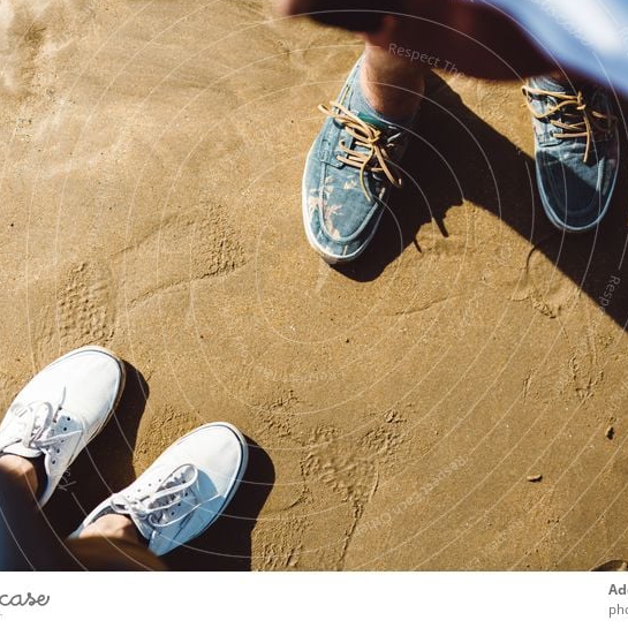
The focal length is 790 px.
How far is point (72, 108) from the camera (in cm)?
102.5
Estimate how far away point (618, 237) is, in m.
1.011
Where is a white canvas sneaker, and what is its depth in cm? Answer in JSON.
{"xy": [181, 487], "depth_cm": 99.2}
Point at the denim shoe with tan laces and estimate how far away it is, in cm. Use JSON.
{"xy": [350, 173], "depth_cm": 100.3}
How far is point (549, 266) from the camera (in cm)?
100.9
